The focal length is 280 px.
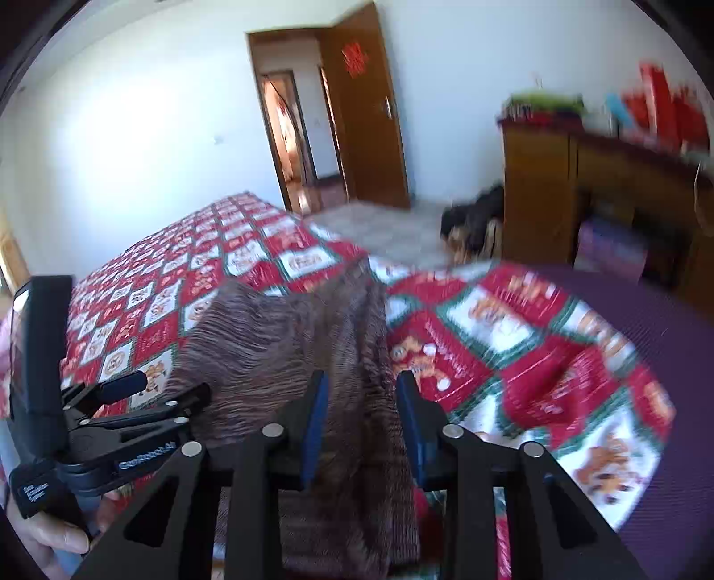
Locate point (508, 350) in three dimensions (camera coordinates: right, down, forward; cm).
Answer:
(11.5, 3.3, 18.8)

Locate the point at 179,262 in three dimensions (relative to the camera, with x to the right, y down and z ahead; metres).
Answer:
(-0.467, -0.116, 0.595)

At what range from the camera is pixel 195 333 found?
224 mm

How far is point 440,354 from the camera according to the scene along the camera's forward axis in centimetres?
20.7

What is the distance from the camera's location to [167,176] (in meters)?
1.728

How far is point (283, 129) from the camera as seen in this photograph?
3.437 meters

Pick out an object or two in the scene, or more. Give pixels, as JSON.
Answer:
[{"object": "purple sheet", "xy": [647, 339]}]

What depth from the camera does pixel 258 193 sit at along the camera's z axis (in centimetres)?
226.6

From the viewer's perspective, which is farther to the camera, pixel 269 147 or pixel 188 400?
pixel 269 147

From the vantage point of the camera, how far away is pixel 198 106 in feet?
5.163

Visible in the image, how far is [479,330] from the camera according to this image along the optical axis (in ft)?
0.703

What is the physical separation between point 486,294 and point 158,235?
4.901 ft

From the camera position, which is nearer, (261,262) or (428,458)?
(428,458)

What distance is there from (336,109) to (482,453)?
10.186 feet

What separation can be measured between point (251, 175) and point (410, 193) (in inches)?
57.56

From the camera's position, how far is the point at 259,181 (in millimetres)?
2217

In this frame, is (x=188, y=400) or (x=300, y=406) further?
(x=188, y=400)

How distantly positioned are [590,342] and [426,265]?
138.3 centimetres
